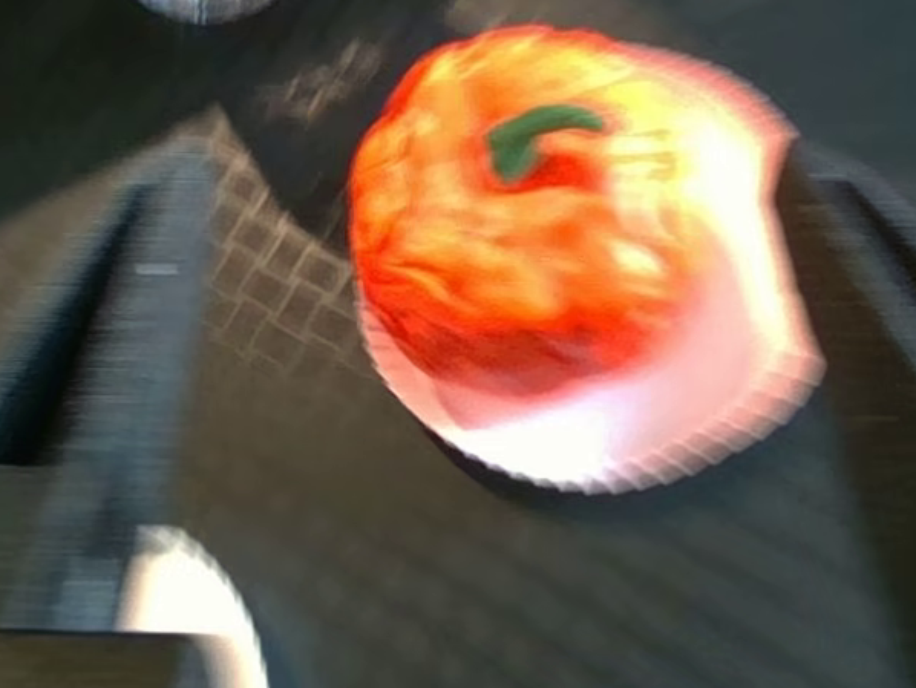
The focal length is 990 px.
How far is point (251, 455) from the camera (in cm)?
24.5
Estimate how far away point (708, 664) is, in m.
0.208
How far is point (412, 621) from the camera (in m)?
0.224
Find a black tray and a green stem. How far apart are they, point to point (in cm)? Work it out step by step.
Black tray: at (830, 584), depth ≈ 20.7 cm
Green stem: at (518, 132), depth ≈ 18.4 cm
Gap in the image plane ≈ 11.7 cm
Depth gap = 20.7 - 18.4 = 2.3 cm
Straight-line distance = √(gap in the image plane² + depth gap²) = √(11.7² + 2.3²) = 11.9 cm
